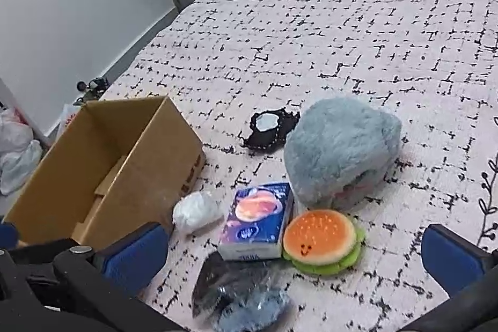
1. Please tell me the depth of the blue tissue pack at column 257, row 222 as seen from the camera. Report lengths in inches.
Approximately 12.1 inches.
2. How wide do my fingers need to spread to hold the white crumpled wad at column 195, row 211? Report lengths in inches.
Approximately 1.9 inches.
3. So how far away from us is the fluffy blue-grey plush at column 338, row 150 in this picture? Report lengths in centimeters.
Approximately 28.4 centimeters.
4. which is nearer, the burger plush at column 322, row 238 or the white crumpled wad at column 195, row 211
The burger plush.
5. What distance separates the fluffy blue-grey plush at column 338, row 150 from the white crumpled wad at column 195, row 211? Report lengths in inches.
Approximately 5.9 inches.
